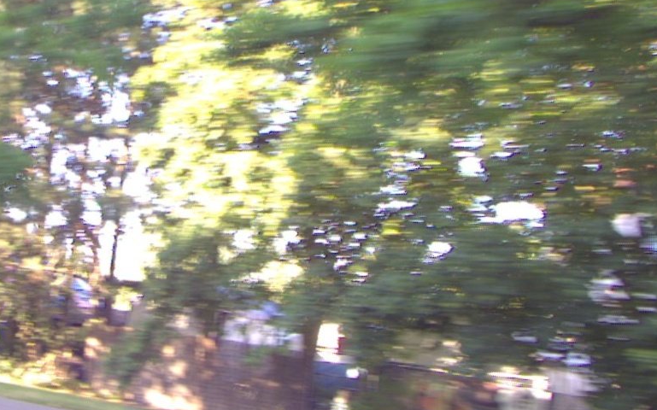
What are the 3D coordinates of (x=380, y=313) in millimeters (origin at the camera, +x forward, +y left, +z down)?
(11944, -695, 1432)

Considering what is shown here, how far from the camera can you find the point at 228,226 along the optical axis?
15.5m

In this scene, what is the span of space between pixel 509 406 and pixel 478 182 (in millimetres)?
6854

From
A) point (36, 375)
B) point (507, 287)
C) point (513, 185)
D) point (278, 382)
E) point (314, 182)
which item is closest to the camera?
point (507, 287)

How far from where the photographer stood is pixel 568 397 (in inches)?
750

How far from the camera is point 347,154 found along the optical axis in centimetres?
707

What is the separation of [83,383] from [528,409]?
10431 millimetres

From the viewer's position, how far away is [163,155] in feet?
54.9

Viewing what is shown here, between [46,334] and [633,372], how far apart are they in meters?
19.4

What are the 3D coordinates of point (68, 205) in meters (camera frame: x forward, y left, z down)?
(17.90, 5.60, -0.08)

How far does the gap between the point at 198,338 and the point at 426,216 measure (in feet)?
28.6

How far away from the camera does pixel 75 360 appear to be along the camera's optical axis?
24.3 metres

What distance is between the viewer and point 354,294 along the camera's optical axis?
1273 centimetres

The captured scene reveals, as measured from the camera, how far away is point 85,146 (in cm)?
2079

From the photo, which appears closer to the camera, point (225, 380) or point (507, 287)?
point (507, 287)

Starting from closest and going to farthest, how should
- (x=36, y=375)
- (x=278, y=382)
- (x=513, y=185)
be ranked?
(x=513, y=185)
(x=278, y=382)
(x=36, y=375)

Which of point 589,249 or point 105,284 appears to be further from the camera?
point 105,284

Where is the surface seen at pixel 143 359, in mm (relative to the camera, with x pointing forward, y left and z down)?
(16634, 3688, 2959)

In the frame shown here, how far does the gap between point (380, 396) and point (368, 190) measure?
245 inches

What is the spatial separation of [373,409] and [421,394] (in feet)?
3.62

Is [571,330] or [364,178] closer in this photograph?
[571,330]

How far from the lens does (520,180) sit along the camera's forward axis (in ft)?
38.6

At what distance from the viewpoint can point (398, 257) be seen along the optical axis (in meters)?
13.3
